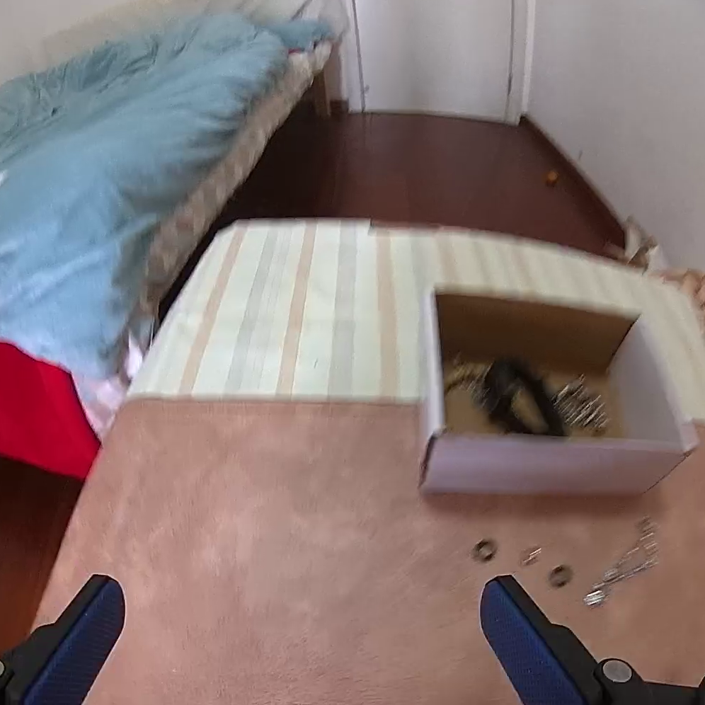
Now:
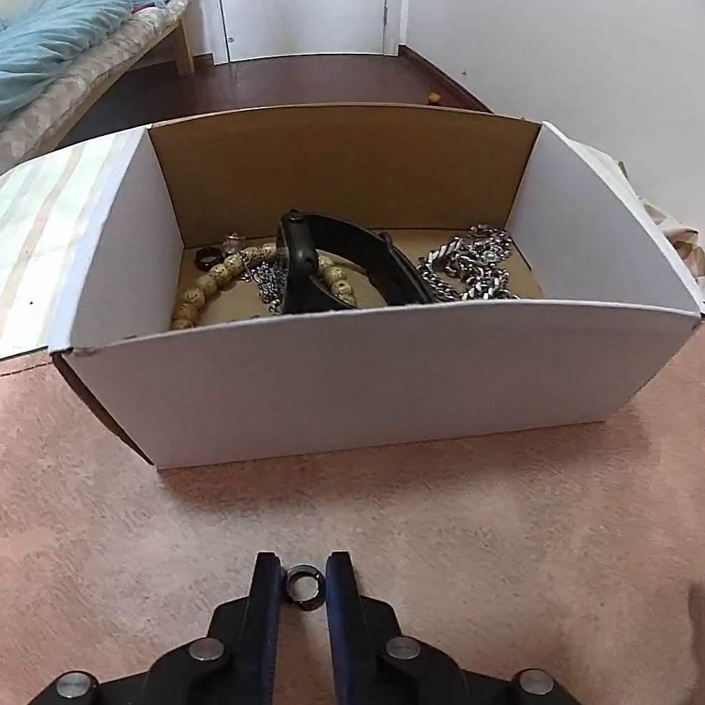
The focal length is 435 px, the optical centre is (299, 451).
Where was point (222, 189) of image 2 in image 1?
[459, 329]
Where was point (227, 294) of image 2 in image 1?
[454, 394]
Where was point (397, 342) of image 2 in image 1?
[557, 452]
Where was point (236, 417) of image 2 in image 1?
[481, 470]
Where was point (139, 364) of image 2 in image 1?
[466, 445]
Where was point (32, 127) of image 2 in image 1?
[229, 175]
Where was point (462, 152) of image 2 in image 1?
[590, 329]
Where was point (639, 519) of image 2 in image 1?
[650, 551]
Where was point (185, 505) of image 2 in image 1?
[434, 508]
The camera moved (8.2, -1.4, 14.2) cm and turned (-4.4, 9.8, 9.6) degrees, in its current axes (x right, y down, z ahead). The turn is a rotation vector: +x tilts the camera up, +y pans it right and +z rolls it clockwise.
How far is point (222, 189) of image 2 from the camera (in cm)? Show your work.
Match in image 1: (459, 329)
Lens distortion: too large to triangulate
Depth ≈ 16.2 cm
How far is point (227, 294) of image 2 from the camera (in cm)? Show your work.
Match in image 1: (454, 394)
Lens distortion: too large to triangulate
Depth ≈ 17.6 cm
